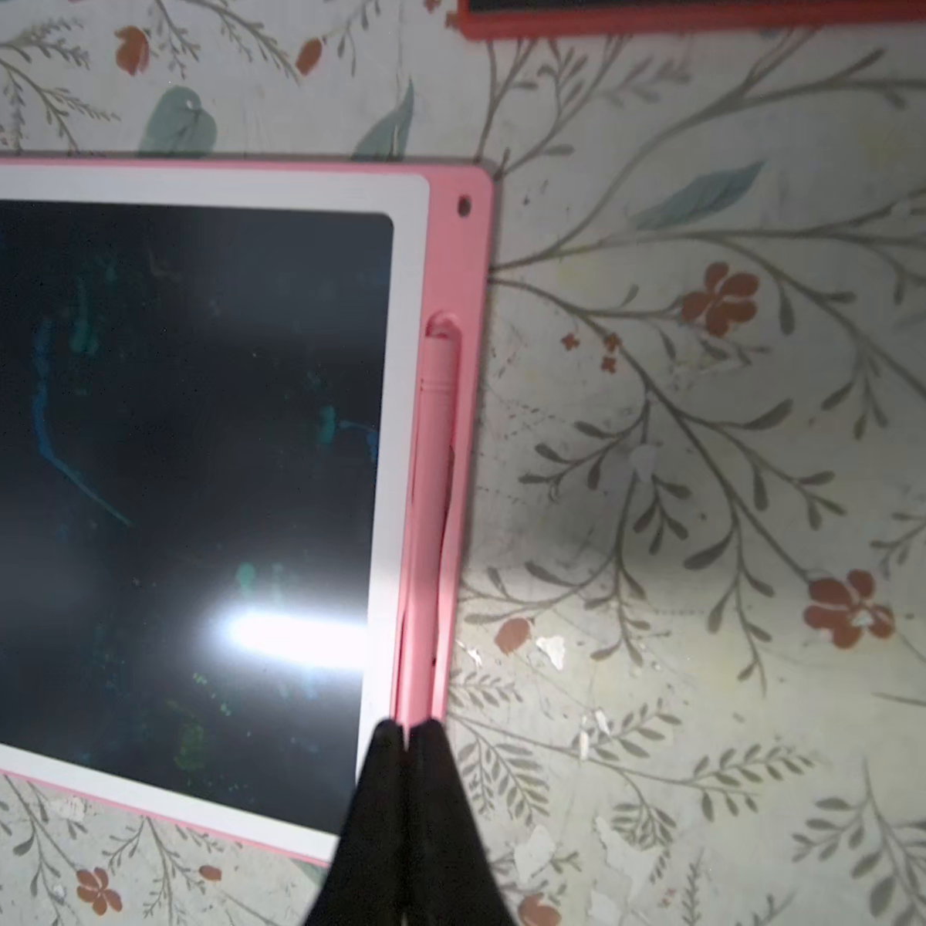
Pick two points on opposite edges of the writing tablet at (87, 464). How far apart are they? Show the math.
Physical size ≈ 18.9 cm
Opposite edges: (81, 795), (94, 161)
Apparent size = √((94 - 81)² + (795 - 161)²) = 634 px
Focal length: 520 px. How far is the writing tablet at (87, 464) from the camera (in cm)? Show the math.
Distance = focal length · physical size / apparent size = 520 · 18.9 / 634 = 15.5 cm
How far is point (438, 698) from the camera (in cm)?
14.7
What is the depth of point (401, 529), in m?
0.141
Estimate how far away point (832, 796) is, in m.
0.130
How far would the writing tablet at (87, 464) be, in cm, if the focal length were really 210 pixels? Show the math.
Distance = focal length · physical size / apparent size = 210 · 18.9 / 634 = 6.3 cm
